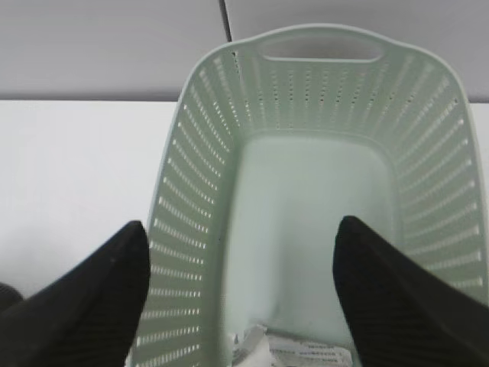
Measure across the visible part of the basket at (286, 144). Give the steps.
Physical size: about 18.5 cm
Opposite edges: (281, 29), (314, 339)
Size in the image = sqrt((314 - 281)^2 + (339 - 29)^2) = 312 px
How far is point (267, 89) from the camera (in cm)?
24.4
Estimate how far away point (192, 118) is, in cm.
21.2
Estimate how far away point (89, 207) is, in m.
0.278
